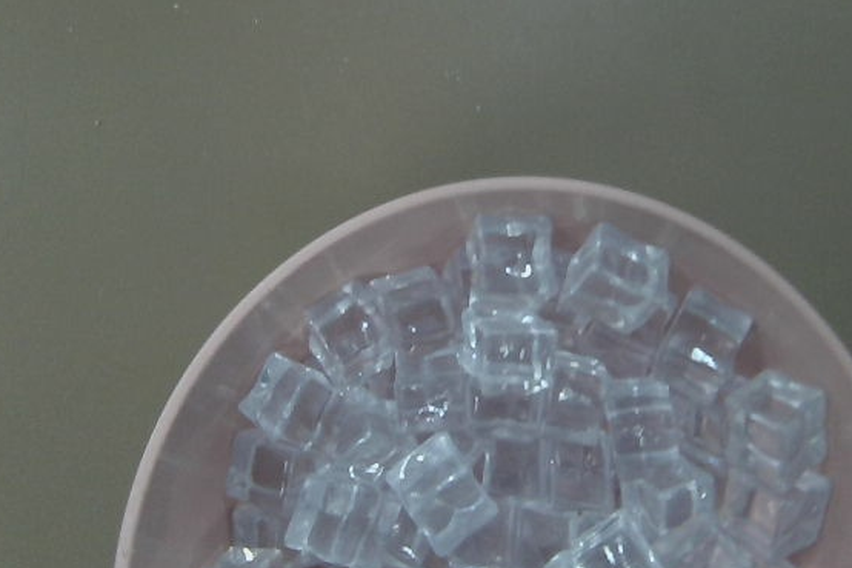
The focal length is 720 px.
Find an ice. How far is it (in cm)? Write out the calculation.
Location: (617, 273)
Edges: (573, 260), (661, 303)
Size in the image = √((661 - 573)² + (303 - 260)²) = 98 px
Physical size ≈ 2.9 cm
Depth = focal length · physical size / size in the image = 720 · 2.9 / 98 = 21.3 cm
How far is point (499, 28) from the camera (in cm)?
30.6
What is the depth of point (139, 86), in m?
0.289
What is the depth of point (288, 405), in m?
0.203
